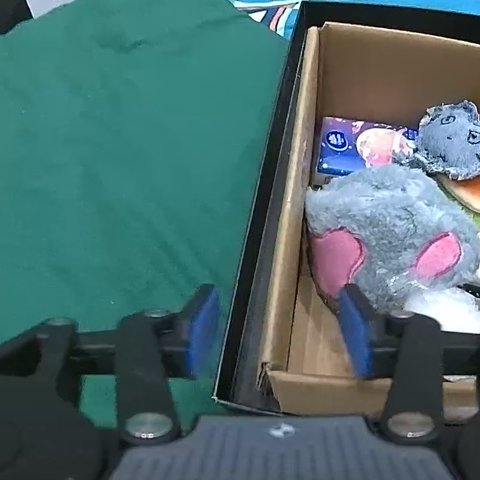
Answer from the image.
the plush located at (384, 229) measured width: 8.2 cm.
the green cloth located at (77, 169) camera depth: 33.9 cm.
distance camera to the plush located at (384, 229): 19.8 cm.
